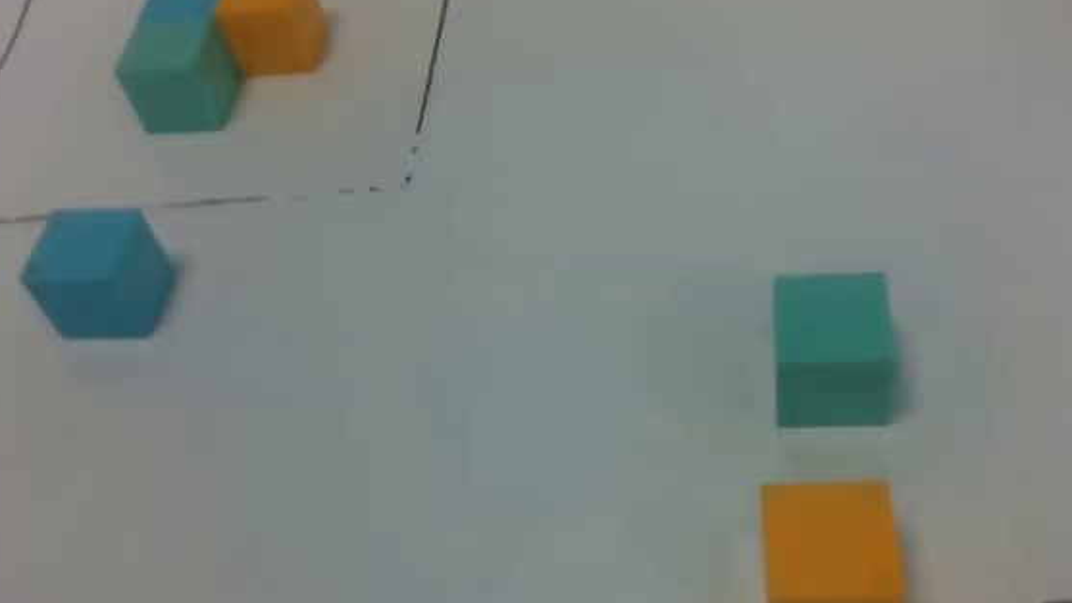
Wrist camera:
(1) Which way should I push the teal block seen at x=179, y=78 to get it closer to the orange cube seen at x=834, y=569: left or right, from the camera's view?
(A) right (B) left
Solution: (A)
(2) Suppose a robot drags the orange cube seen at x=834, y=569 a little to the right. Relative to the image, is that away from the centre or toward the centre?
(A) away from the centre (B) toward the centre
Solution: (A)
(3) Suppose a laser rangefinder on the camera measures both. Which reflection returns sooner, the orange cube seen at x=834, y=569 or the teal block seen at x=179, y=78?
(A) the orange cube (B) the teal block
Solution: (A)
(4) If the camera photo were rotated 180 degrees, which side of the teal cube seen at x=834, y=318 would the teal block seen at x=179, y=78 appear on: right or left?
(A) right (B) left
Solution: (A)
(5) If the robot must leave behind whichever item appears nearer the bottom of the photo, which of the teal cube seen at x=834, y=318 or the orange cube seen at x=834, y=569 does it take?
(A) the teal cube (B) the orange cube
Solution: (A)
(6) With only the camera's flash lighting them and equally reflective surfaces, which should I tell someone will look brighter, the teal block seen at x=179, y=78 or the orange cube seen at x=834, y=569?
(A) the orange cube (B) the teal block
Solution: (A)
